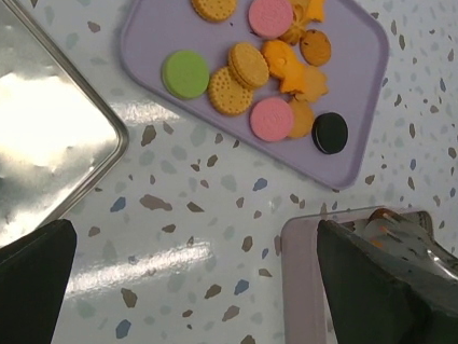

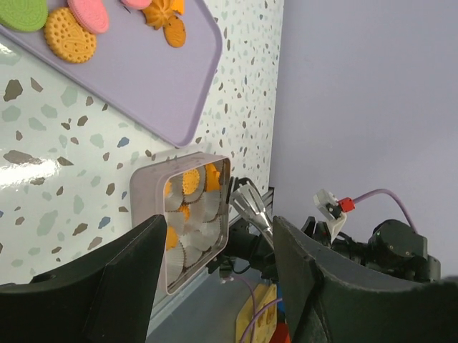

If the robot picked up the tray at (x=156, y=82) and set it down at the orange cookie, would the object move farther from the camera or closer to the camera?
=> closer
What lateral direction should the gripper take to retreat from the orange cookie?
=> right
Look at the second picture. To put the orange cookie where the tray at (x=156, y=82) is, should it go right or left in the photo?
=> right
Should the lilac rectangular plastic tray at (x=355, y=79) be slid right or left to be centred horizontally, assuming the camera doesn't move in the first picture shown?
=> left
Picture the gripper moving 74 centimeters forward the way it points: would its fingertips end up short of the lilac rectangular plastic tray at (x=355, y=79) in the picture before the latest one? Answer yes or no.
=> no
